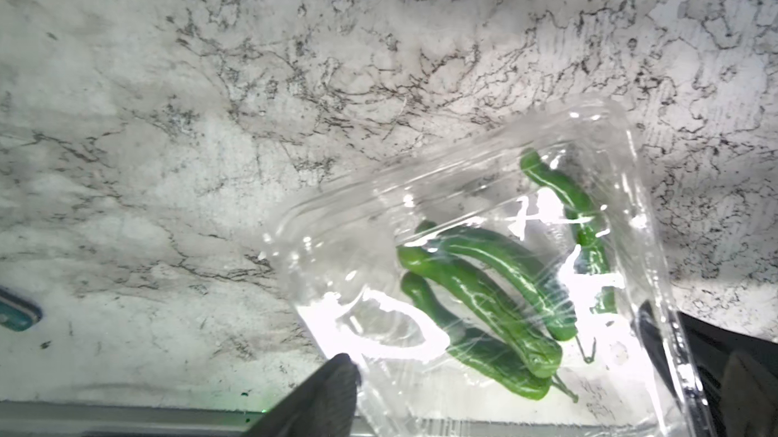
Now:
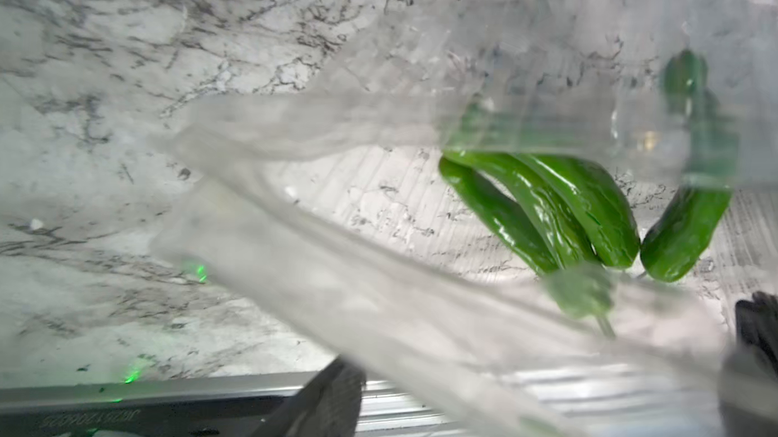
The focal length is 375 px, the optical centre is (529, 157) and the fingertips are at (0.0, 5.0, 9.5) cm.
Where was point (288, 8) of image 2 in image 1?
[471, 97]
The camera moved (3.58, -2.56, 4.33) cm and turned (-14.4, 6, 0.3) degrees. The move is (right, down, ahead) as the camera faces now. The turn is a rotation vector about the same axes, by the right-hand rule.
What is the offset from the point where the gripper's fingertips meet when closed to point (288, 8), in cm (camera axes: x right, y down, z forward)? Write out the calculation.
In image 1: (471, 97)
Lens distortion: small
Corrected for the turn = (471, 97) rotated by (14.4, -6, -0.3) degrees = (423, -8)
Parallax in x = 423 - 288 = 135 px
Pixels from centre = 423 - 529 = -106 px
Depth = (focal length * move right - pixels from centre * move ahead) / parallax = (375 * 3.58 - (-106) * 4.33) / 135 = (1342.5 - (-458.98)) / 135 = 1801.48 / 135 = 13.3 cm
Right of the camera ~ -8.6 cm
Down from the camera ~ -5.0 cm
From the fingertips = (right, down, depth) - fingertips = (-8.6, -5.0, 13.3) - (0.0, 5.0, 9.5) = (-8.6, -10.0, 3.8) cm
Between the fingers? no
